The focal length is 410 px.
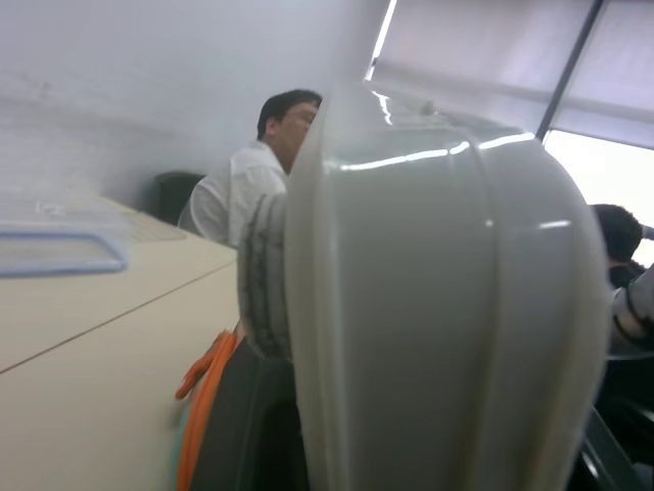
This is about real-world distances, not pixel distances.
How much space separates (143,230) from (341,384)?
72.1cm

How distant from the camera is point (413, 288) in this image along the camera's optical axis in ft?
0.178

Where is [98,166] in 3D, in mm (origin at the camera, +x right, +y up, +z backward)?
(-510, 181, -892)

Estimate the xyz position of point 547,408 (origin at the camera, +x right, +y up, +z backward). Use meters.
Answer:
(0.033, -0.024, -0.059)

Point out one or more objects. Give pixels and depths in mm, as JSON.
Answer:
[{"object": "white box", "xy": [438, 308], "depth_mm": 54}, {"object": "person", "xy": [246, 195], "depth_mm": 936}]

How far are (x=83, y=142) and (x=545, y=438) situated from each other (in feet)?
3.204

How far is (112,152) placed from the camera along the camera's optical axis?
0.912 metres

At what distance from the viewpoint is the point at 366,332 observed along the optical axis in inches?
2.14

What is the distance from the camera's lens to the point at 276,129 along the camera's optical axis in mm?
1050

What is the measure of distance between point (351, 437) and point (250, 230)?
0.034m

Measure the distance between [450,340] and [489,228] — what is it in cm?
1.6

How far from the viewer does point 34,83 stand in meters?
0.706

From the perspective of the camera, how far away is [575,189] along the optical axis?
0.205 ft

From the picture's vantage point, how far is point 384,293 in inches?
2.13

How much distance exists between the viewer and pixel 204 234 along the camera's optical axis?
36.60 inches
